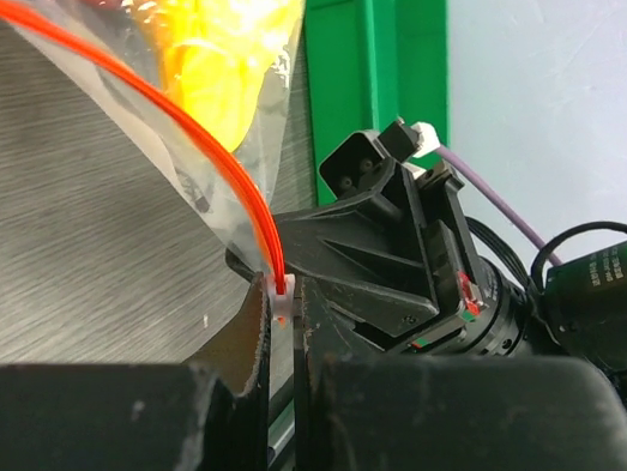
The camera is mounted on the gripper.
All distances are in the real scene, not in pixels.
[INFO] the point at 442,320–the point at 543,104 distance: 0.439 metres
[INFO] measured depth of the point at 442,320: 0.183 metres
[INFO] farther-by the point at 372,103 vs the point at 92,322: 0.131 metres
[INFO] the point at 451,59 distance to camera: 0.556 metres
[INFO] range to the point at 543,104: 0.527 metres
